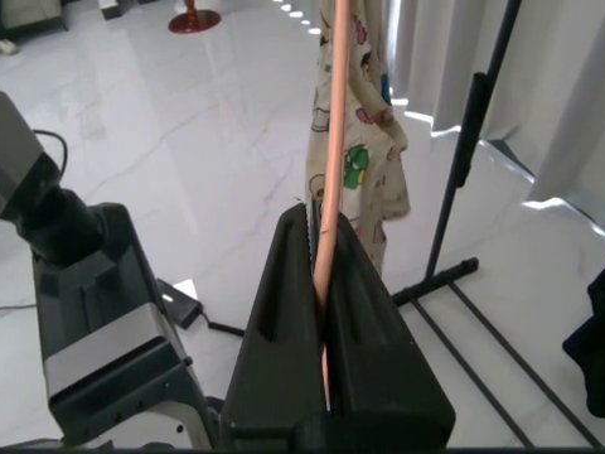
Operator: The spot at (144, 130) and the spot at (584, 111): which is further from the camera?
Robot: spot at (144, 130)
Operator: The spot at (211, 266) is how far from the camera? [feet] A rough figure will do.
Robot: 5
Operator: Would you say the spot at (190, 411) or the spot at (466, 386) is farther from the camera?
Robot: spot at (466, 386)
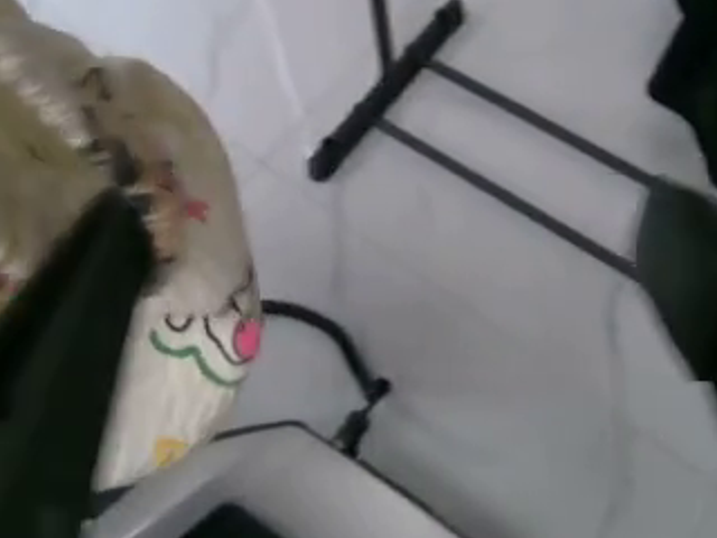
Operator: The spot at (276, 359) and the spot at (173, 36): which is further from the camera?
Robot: spot at (173, 36)
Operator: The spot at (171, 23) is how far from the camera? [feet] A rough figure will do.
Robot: 4
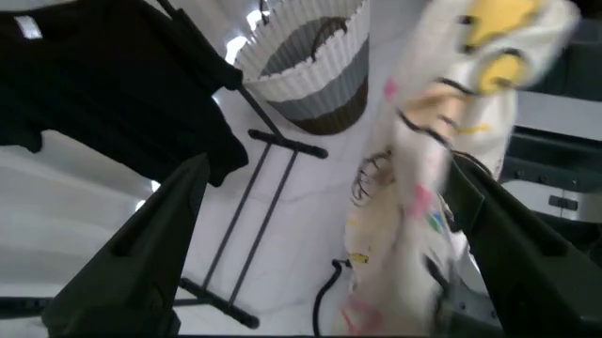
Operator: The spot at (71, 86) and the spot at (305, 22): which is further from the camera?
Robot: spot at (305, 22)
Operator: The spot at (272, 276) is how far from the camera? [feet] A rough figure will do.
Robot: 4
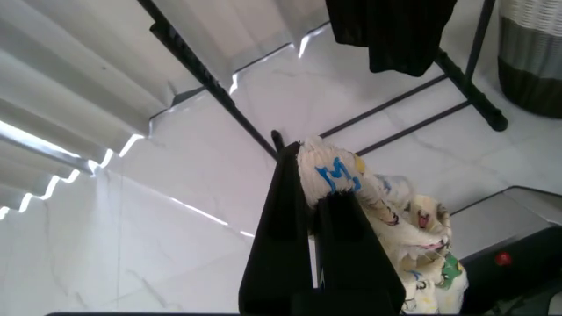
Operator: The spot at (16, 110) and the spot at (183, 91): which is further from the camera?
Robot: spot at (183, 91)
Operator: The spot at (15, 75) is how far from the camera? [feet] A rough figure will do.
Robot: 4
